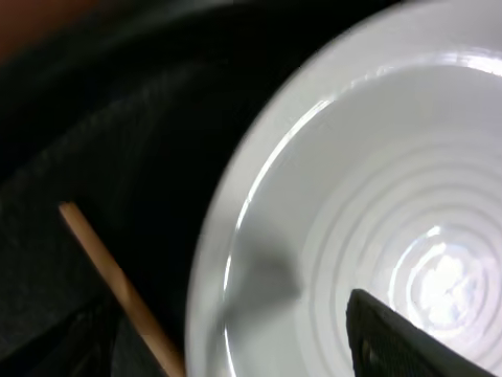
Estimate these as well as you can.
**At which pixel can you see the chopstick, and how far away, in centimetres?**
(113, 283), 10.1 centimeters

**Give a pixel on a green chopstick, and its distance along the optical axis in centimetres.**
I'd need a view that shows the green chopstick, and this one doesn't.

